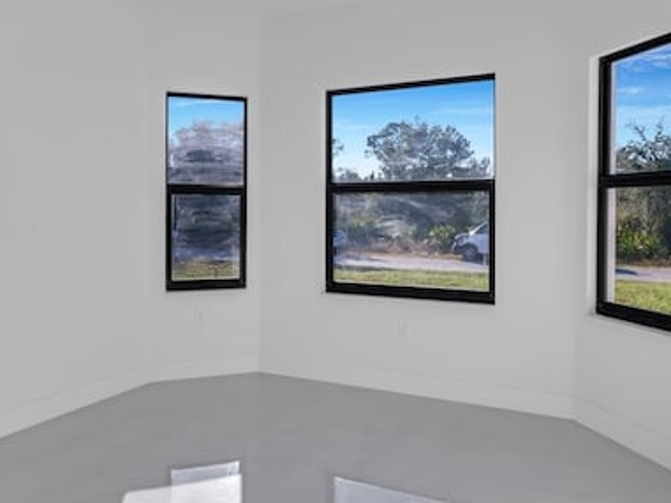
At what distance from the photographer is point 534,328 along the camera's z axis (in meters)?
3.89

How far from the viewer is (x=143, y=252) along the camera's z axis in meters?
4.56

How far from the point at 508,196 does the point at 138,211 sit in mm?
2651

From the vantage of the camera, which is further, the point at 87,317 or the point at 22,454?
the point at 87,317

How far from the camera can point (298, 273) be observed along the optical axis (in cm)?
480

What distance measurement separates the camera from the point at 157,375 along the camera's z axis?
468 cm

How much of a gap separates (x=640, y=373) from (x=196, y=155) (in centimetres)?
343

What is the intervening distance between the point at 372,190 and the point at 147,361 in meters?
2.12

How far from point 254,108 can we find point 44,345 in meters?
2.29

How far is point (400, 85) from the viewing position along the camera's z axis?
14.2 ft

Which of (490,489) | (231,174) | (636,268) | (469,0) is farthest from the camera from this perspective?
(231,174)

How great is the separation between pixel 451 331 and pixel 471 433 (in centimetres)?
82

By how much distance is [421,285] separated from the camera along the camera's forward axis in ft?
14.5

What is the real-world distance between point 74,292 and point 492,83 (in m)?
3.12

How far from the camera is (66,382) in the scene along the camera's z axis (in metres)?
3.99

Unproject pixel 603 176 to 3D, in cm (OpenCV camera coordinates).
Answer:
(159, -45, 353)

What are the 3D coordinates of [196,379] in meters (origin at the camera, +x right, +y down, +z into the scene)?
(-1.06, 0.97, 4.73)

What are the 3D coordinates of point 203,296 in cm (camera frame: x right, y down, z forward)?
(-103, 34, 480)

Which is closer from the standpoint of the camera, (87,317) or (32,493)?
(32,493)

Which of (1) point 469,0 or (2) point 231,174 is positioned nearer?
(1) point 469,0

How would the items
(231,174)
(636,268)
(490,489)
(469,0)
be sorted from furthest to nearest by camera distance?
1. (231,174)
2. (469,0)
3. (636,268)
4. (490,489)

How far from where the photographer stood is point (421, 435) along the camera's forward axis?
3.54 meters

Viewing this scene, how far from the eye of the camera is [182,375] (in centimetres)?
474
